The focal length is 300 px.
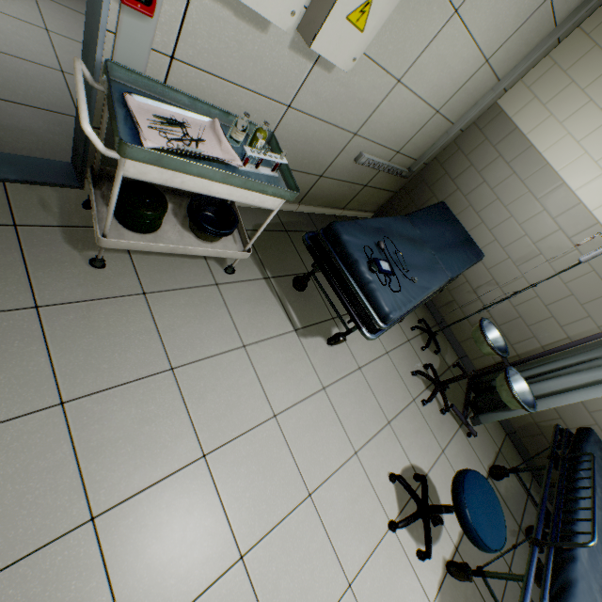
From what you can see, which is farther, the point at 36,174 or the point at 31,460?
the point at 36,174

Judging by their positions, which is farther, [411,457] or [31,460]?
[411,457]

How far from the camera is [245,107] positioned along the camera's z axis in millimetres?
1940

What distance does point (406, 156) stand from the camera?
3.40m

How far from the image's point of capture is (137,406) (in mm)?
1523

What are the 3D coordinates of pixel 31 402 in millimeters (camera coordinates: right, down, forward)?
(-1164, 437, 1300)

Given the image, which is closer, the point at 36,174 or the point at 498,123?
the point at 36,174

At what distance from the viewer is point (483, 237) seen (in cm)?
350

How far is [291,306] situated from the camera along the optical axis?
99.8 inches

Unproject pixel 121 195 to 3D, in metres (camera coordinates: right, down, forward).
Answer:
(-0.95, -0.56, 1.59)

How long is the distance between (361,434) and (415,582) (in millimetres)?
923

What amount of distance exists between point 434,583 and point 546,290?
288 centimetres

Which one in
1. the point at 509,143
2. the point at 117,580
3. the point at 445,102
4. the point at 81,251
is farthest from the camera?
the point at 509,143

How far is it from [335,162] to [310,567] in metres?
3.06

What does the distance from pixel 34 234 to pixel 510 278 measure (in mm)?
4189

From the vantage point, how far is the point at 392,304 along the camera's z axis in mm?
1863

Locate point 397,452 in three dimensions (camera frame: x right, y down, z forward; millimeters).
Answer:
(776, 1222, 2422)

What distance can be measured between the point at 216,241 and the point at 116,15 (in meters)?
1.13

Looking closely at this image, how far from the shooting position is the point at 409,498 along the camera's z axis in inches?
89.3

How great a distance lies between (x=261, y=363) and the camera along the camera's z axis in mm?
2080

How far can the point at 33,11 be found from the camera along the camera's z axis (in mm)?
2461

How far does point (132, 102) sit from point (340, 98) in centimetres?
151

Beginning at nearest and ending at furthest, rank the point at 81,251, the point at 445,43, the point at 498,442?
the point at 81,251, the point at 445,43, the point at 498,442
